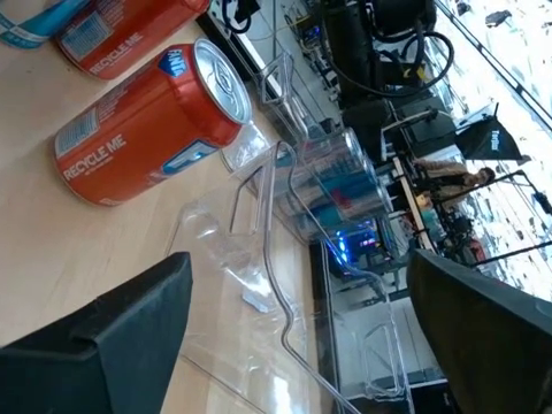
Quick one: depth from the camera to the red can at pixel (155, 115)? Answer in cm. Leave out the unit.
20.1
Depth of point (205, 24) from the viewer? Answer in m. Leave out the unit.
0.558
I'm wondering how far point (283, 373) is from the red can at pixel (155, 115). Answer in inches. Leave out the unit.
11.5
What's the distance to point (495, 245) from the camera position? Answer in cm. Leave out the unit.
362.8
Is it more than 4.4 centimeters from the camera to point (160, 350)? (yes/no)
yes
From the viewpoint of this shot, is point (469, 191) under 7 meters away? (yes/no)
yes
